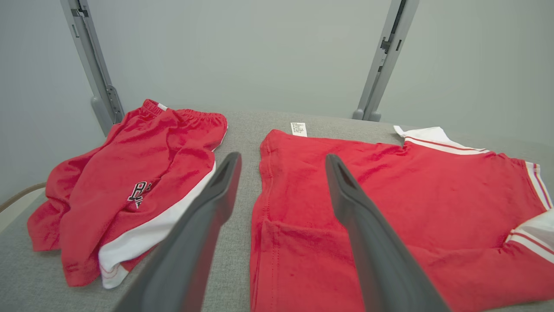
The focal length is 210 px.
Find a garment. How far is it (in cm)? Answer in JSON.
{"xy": [124, 189], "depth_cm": 20.9}
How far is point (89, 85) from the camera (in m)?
0.663
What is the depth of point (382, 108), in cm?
82.5
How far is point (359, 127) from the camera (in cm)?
43.7
